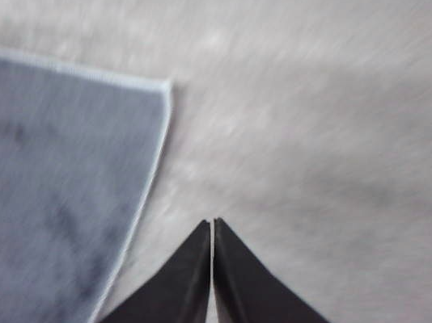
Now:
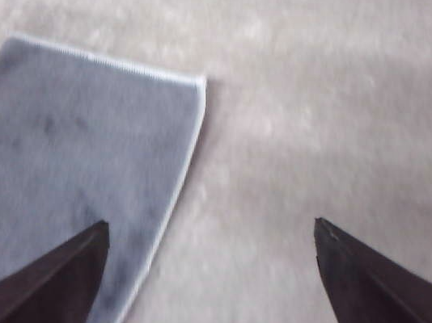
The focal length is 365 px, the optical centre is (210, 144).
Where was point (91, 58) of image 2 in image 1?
[58, 70]
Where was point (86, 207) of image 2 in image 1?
[60, 208]
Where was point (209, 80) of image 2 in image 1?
[175, 86]
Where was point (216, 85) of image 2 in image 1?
[181, 90]
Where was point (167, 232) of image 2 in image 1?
[139, 227]
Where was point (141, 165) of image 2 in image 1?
[112, 167]
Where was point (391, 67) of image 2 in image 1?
[334, 70]
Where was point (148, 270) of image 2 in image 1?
[123, 261]
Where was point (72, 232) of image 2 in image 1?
[46, 234]
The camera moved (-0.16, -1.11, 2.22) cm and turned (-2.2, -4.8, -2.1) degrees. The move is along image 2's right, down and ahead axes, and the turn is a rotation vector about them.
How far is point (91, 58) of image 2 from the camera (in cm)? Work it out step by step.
Match in image 1: (58, 70)
Lens distortion: small
With the camera's turn undone = (58, 70) rotated by (2.2, 4.8, 2.1) degrees = (95, 53)
Shift in y = 53 − 58 = -5 px, too small to triangulate
Depth by eye ≈ 32.3 cm
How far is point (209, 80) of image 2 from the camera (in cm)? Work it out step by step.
Match in image 1: (175, 86)
Lens distortion: small
With the camera's turn undone = (175, 86) rotated by (2.2, 4.8, 2.1) degrees = (208, 71)
Shift in y = 71 − 80 = -9 px, too small to triangulate
Depth by eye ≈ 27.9 cm
